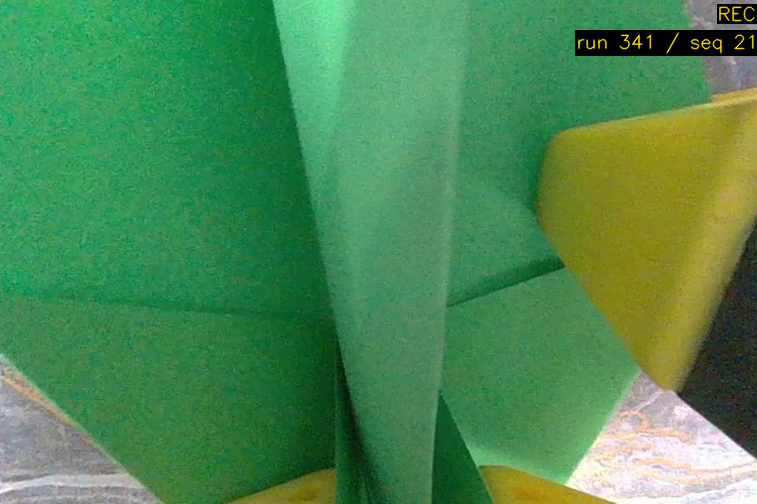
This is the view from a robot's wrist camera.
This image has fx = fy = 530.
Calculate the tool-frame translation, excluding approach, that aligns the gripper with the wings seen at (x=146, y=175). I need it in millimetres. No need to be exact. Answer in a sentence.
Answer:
Before approaching the wings seen at (x=146, y=175), the arm must first move 41 millimetres left and 54 millimetres up.
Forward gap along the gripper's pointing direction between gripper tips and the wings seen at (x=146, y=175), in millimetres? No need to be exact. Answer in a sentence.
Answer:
The wings seen at (x=146, y=175) lie ahead of the gripper tips, along the gripper axis, by 11 millimetres.
